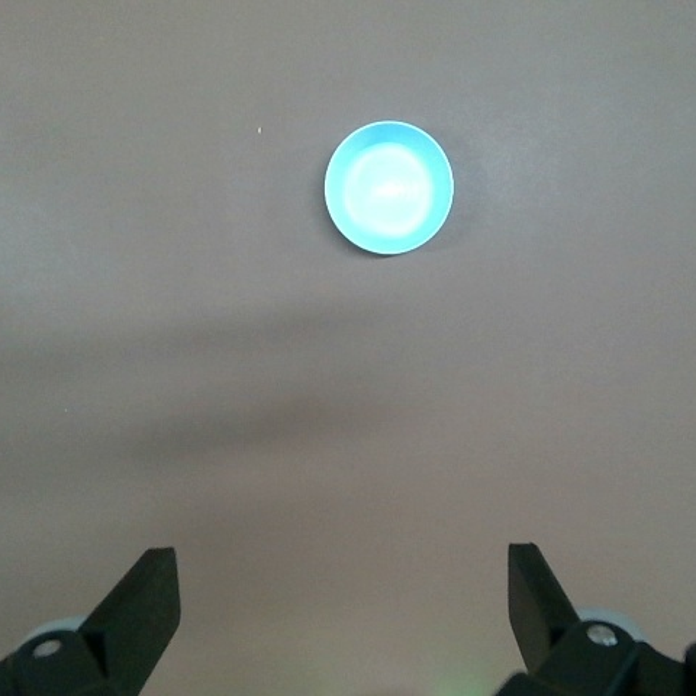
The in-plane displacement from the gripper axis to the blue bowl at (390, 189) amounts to 2.5cm to the right and 17.2cm up.
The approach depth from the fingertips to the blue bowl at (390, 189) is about 41.0cm.
